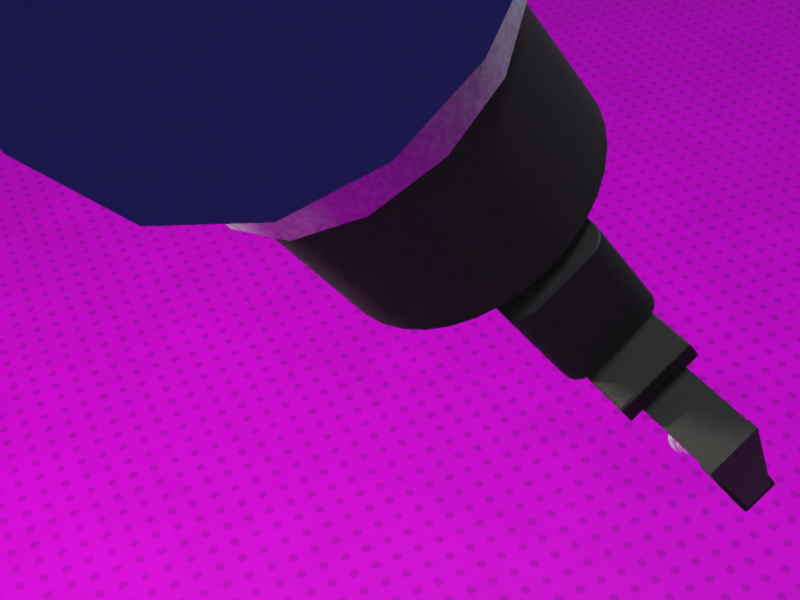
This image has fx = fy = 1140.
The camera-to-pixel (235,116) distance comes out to 15.0 centimetres.
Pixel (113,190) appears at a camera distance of 14.3 centimetres.
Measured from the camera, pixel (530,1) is 137.8 centimetres away.
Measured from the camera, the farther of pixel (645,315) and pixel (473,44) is pixel (645,315).
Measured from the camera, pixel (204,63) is 14.3 centimetres away.
